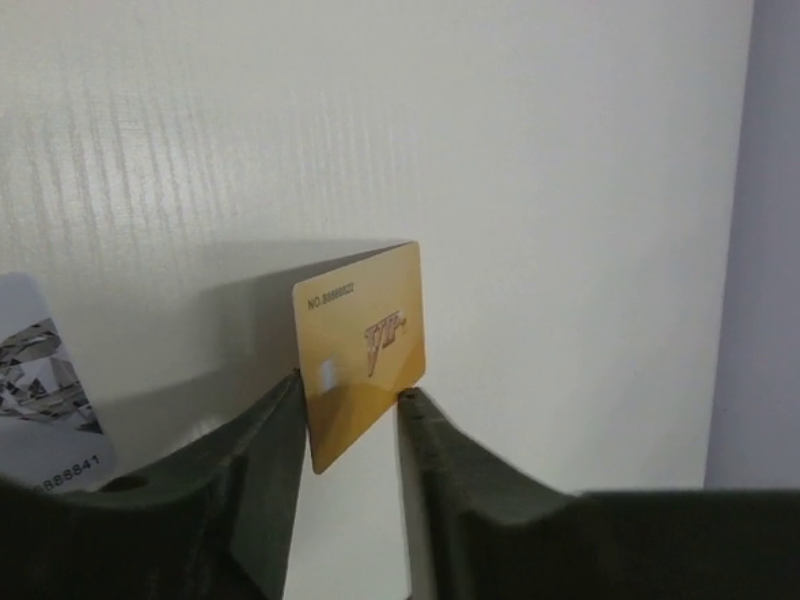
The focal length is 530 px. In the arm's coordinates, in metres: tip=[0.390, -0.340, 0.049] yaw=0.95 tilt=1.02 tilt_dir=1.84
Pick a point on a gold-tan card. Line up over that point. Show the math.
Gold-tan card: at (360, 333)
Going straight down, the gripper lands at: (332, 395)
Error right in the picture ~ 0.013 m
Error up in the picture ~ 0.016 m
Picture right, in the arm's axes = (cos(yaw), sin(yaw)) = (cos(0.95), sin(0.95)) = (0.582, 0.813)
Picture up, in the arm's axes = (-sin(yaw), cos(yaw)) = (-0.813, 0.582)
Move = error right * picture right + error up * picture up = 0.013 * (0.582, 0.813) + 0.016 * (-0.813, 0.582) = (-0.005, 0.020) m
New position = tip + move = (0.390, -0.340) + (-0.005, 0.020) = (0.385, -0.320) m
Distance to move = sqrt((-0.005)**2 + 0.020**2) = 0.021 m
Lined up already (within 0.02 m)? 0.021 >= 0.02, so no
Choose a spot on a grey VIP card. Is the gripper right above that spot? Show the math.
Grey VIP card: at (14, 414)
Going straight down, the gripper lands at: (332, 395)
Error right in the picture ~ -0.074 m
Error up in the picture ~ 0.006 m (measured in the arm's xy plane; from this camera angle, the point appears below the landing spot)
Picture right, in the arm's axes = (cos(yaw), sin(yaw)) = (cos(0.95), sin(0.95)) = (0.582, 0.813)
Picture up, in the arm's axes = (-sin(yaw), cos(yaw)) = (-0.813, 0.582)
Move = error right * picture right + error up * picture up = -0.074 * (0.582, 0.813) + 0.006 * (-0.813, 0.582) = (-0.048, -0.057) m
New position = tip + move = (0.390, -0.340) + (-0.048, -0.057) = (0.342, -0.397) m
Distance to move = sqrt((-0.048)**2 + (-0.057)**2) = 0.075 m
Lined up (within 0.02 m)? 0.075 >= 0.02, so no
